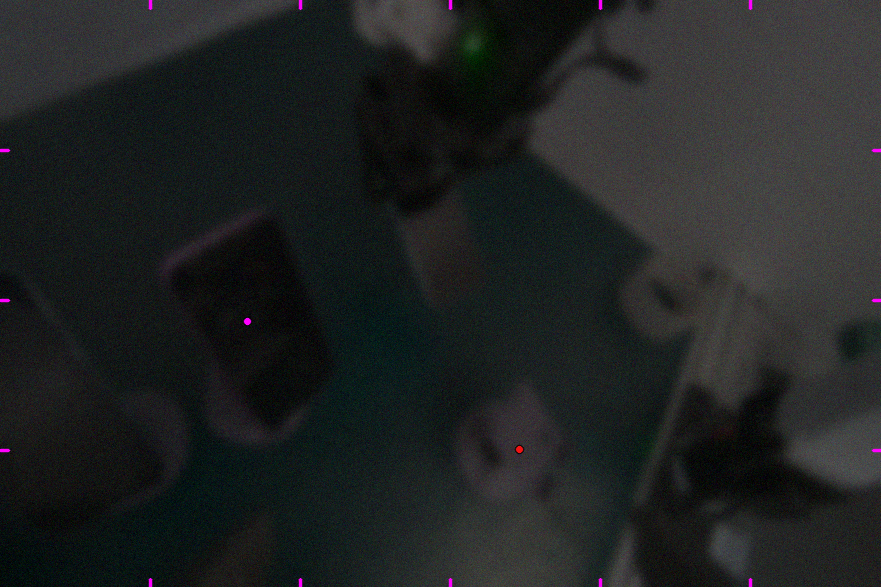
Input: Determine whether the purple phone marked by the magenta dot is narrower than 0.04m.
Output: No
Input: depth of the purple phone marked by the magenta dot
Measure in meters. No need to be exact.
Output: About 0.24m
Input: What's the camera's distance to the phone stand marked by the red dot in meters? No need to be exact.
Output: About 0.30m
